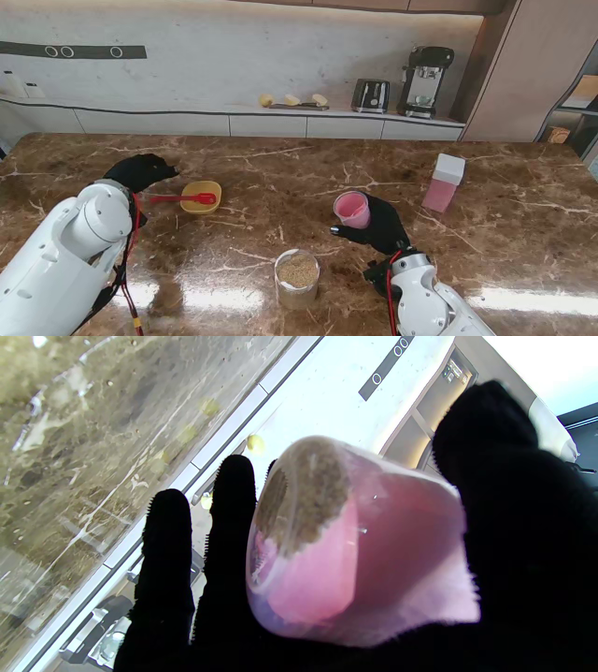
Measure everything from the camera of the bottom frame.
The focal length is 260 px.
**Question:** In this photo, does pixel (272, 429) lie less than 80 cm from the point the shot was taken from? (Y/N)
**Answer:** Y.

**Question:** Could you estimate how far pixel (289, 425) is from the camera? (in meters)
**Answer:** Roughly 0.612 m.

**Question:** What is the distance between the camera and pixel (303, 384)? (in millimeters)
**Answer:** Roughly 625 mm.

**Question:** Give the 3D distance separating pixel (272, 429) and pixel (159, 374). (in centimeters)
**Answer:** Roughly 43.2 cm.

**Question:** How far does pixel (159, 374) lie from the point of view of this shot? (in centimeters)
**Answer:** Roughly 17.4 cm.

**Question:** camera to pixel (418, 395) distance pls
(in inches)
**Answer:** Roughly 30.6 in.

